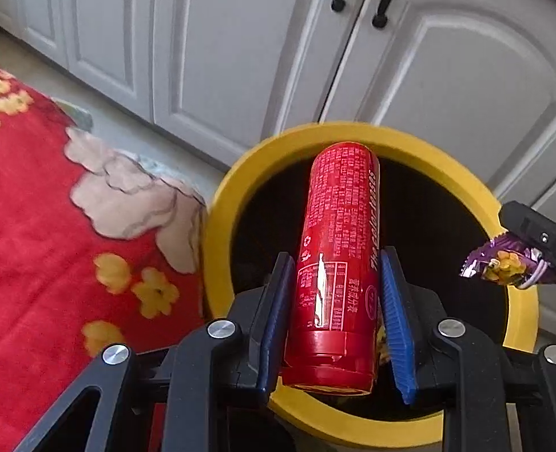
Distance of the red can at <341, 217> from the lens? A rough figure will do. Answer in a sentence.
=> The z-distance from the camera to the red can at <341, 217> is 12 centimetres.
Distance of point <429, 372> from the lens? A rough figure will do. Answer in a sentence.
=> The z-distance from the camera to point <429, 372> is 7 centimetres.
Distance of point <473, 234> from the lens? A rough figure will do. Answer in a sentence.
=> The z-distance from the camera to point <473, 234> is 30 centimetres.
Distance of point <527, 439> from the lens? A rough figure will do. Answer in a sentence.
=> The z-distance from the camera to point <527, 439> is 5 centimetres.
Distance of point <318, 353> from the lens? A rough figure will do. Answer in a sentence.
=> The z-distance from the camera to point <318, 353> is 9 centimetres.
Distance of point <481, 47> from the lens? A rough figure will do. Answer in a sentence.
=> The z-distance from the camera to point <481, 47> is 36 centimetres.
